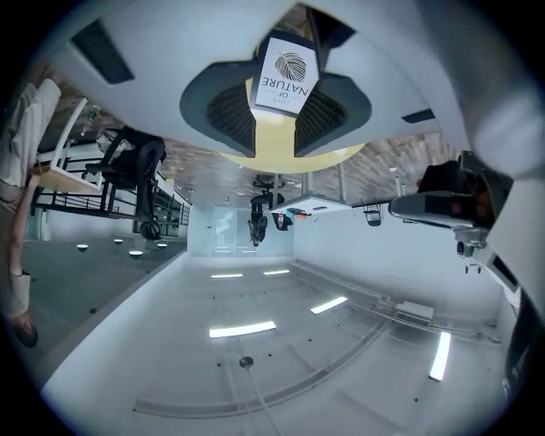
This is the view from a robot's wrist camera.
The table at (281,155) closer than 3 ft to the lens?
yes
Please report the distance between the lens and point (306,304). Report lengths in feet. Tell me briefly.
The distance between the lens and point (306,304) is 13.8 ft.
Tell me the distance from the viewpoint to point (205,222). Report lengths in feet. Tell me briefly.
The camera is separated from point (205,222) by 17.8 ft.
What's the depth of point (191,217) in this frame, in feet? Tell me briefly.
Point (191,217) lies at roughly 17.0 ft from the camera.
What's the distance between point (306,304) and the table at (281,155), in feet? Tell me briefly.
The real-world distance between point (306,304) and the table at (281,155) is approximately 17.0 ft.
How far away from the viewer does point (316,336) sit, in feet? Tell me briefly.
The range from the camera to point (316,336) is 8.3 ft.
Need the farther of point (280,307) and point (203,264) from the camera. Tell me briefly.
Ranking point (280,307) and point (203,264) by depth, the farther comes out as point (203,264).
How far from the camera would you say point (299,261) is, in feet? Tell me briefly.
The z-distance from the camera to point (299,261) is 22.6 ft.
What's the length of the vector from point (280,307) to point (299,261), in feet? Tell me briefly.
The distance from point (280,307) to point (299,261) is 10.5 ft.
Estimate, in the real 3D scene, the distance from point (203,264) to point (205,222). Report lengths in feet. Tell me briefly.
A string stretched from point (203,264) to point (205,222) would measure 6.4 ft.
